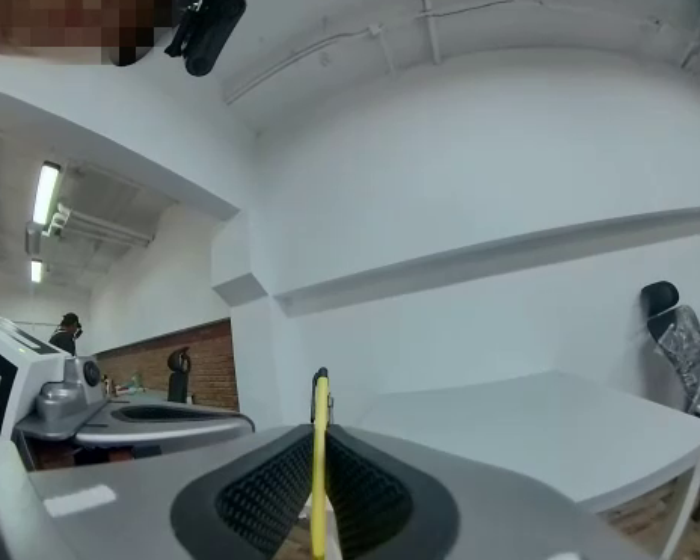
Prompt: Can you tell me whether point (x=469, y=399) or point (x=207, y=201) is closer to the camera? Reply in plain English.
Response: Point (x=469, y=399), it seems.

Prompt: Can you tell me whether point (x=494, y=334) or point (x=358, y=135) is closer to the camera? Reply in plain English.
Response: Point (x=494, y=334), it seems.

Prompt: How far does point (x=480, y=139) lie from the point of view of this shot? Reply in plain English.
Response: Roughly 117.2 centimetres.

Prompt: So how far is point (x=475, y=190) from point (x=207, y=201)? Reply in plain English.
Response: Straight line: 163.7 centimetres.

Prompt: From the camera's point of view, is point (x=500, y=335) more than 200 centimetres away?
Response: no

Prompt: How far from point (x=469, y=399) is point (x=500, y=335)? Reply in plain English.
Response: Best guess: 40.2 centimetres.

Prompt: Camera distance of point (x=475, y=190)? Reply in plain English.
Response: It's 112.4 centimetres away.

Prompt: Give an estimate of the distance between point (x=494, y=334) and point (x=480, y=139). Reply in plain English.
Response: approx 109.5 centimetres

